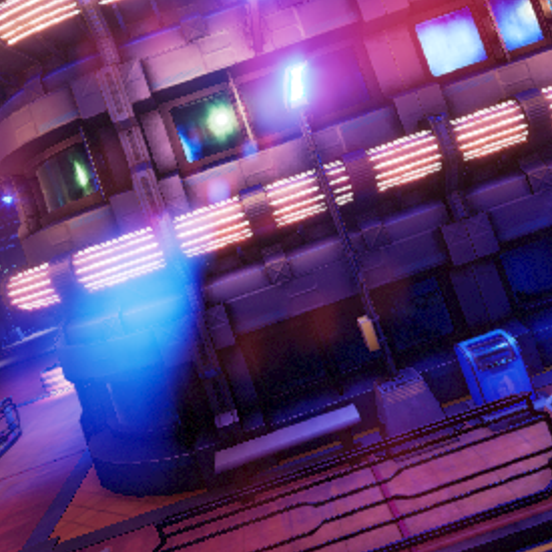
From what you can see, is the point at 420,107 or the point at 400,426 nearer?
the point at 400,426

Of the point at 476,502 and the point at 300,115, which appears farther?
the point at 300,115

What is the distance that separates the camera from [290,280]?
11867mm

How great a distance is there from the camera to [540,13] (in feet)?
39.4

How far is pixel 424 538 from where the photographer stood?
27.9 ft

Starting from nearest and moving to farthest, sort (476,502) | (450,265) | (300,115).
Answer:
1. (476,502)
2. (300,115)
3. (450,265)

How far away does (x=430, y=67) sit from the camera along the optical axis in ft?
40.1

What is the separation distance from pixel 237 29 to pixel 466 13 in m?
4.56

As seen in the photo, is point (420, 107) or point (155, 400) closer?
point (420, 107)

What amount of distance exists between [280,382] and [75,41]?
7.54 meters

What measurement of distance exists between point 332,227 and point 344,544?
17.1 feet

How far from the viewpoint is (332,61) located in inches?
477

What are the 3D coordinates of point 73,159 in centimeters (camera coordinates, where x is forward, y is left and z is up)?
(1240, 407, 238)

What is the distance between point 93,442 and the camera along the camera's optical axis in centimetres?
1475

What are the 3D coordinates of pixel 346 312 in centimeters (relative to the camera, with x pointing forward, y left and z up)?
(1271, -131, -57)

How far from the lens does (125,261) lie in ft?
35.9

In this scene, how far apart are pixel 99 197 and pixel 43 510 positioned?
6599 mm

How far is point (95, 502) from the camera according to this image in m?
13.3

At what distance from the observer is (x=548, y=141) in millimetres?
11814

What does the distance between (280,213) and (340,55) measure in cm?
366

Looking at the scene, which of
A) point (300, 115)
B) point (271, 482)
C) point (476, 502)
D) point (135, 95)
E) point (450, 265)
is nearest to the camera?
point (271, 482)

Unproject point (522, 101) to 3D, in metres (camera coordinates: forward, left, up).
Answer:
(10.78, -4.15, 3.02)

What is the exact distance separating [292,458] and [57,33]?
8.75 metres
